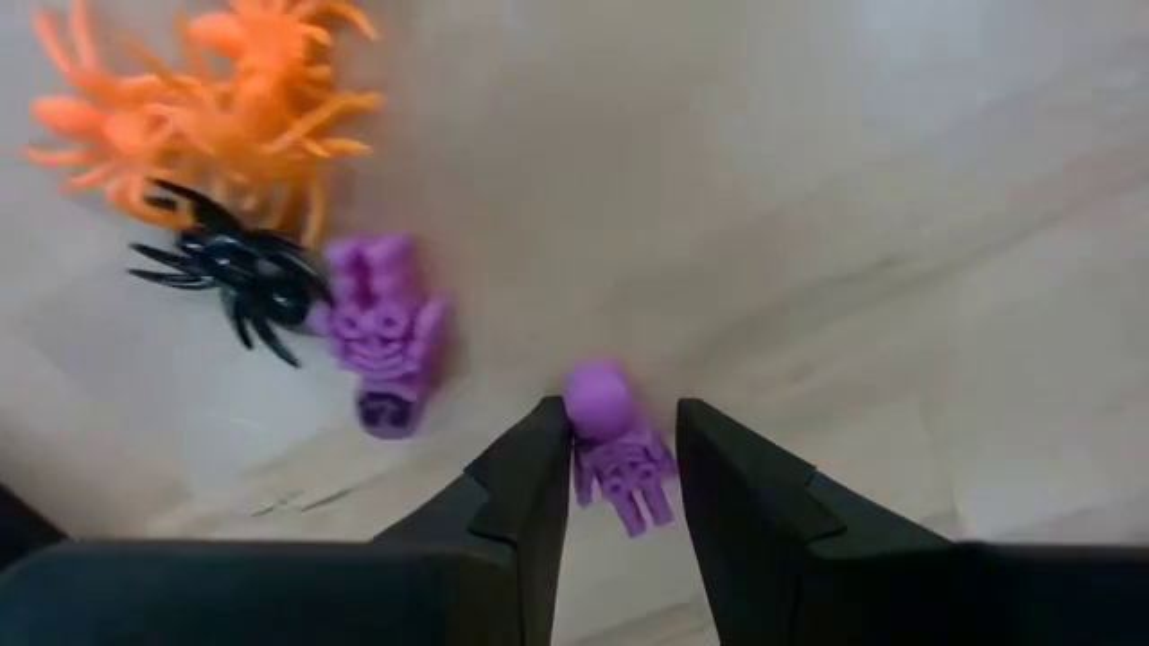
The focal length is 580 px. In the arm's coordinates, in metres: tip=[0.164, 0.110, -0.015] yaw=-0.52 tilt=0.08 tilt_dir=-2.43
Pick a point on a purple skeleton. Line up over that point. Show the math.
Purple skeleton: pixel (614, 451)
Going straight down, the gripper lands at: (631, 429)
Offset right in the picture ≈ -0.003 m
Offset up in the picture ≈ 0.002 m
Picture right, in the arm's axes = (cos(yaw), sin(yaw)) = (cos(-0.52), sin(-0.52)) = (0.868, -0.497)
Picture up, in the arm's axes = (-sin(yaw), cos(yaw)) = (0.497, 0.868)
Move = offset right × picture right + offset up × picture up = -0.003 × (0.868, -0.497) + 0.002 × (0.497, 0.868) = (-0.002, 0.003) m
New position = tip + move = (0.164, 0.110) + (-0.002, 0.003) = (0.162, 0.113) m
Distance to move = √((-0.002)² + 0.003²) = 0.004 m
Lined up before the move (within 0.02 m)? 0.004 < 0.02, so yes
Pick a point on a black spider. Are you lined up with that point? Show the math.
Black spider: pixel (239, 282)
Going straight down, the gripper lands at: (631, 429)
Offset right in the picture ≈ -0.061 m
Offset up in the picture ≈ 0.033 m
Picture right, in the arm's axes = (cos(yaw), sin(yaw)) = (cos(-0.52), sin(-0.52)) = (0.868, -0.497)
Picture up, in the arm's axes = (-sin(yaw), cos(yaw)) = (0.497, 0.868)
Move = offset right × picture right + offset up × picture up = -0.061 × (0.868, -0.497) + 0.033 × (0.497, 0.868) = (-0.037, 0.059) m
New position = tip + move = (0.164, 0.110) + (-0.037, 0.059) = (0.127, 0.169) m
Distance to move = √((-0.037)² + 0.059²) = 0.070 m
Lined up (within 0.02 m)? 0.070 ≥ 0.02, so no
